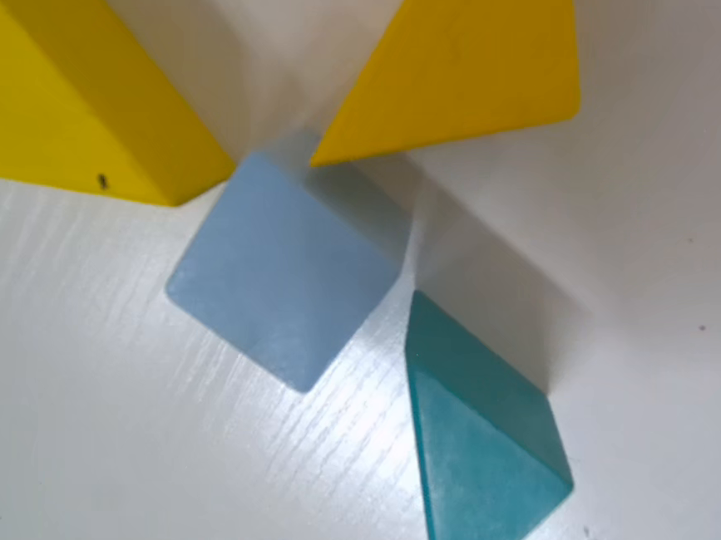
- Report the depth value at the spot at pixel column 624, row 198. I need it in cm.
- about 10.8 cm
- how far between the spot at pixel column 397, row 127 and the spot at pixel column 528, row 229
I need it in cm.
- about 4.5 cm
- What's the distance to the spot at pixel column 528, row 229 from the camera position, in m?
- about 0.114 m
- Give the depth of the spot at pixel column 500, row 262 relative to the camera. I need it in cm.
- about 11.7 cm
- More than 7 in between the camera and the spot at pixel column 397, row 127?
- no
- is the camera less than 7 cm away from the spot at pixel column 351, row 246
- no
